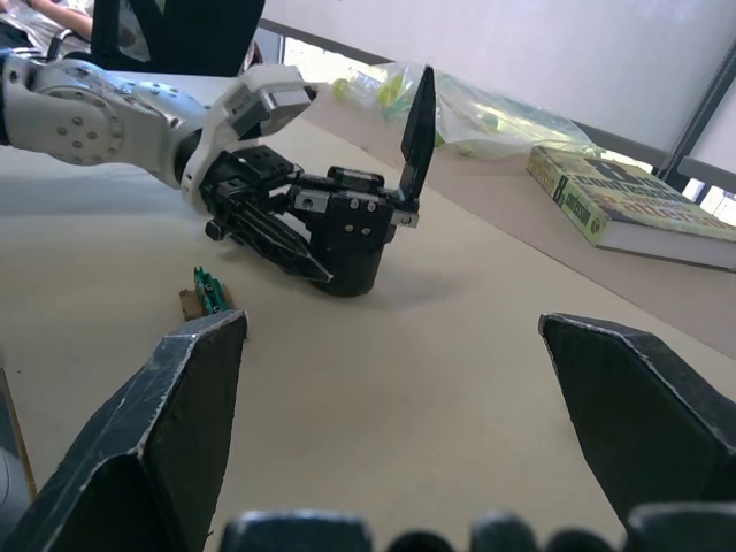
Question: the spot at pixel 676,52 or the spot at pixel 55,439 nearer to camera
Answer: the spot at pixel 55,439

Question: the spot at pixel 529,445 or the spot at pixel 196,528 nearer to camera
Answer: the spot at pixel 196,528

Question: the spot at pixel 513,450 or the spot at pixel 177,303 nearer to camera
Answer: the spot at pixel 513,450

Question: How much distance lies between the spot at pixel 676,52 and the spot at pixel 177,303, point to point, in cm?
Answer: 95.5 centimetres

Question: distance camera the spot at pixel 453,213
I need it in cm.
Answer: 44.4 centimetres

